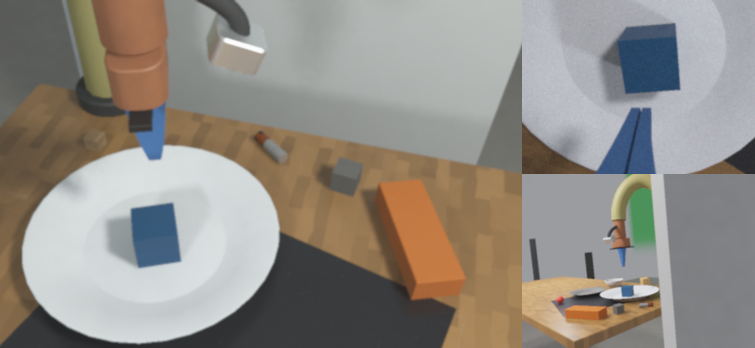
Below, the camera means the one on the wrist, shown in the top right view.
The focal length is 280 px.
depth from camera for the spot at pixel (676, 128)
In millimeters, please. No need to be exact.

270

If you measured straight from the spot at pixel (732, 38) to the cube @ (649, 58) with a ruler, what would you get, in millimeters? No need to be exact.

79

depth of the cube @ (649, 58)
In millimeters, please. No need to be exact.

200

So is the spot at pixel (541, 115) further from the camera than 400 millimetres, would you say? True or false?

False.

